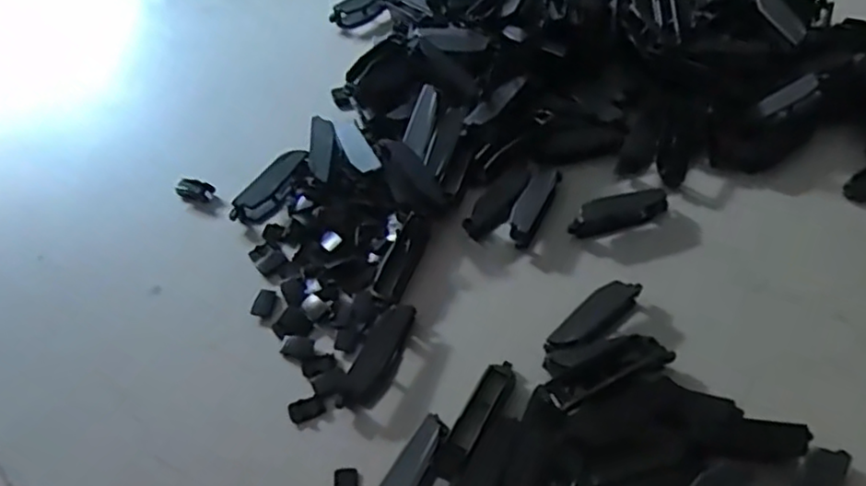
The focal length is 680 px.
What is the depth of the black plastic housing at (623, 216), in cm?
46.3
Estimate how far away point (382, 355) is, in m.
0.393
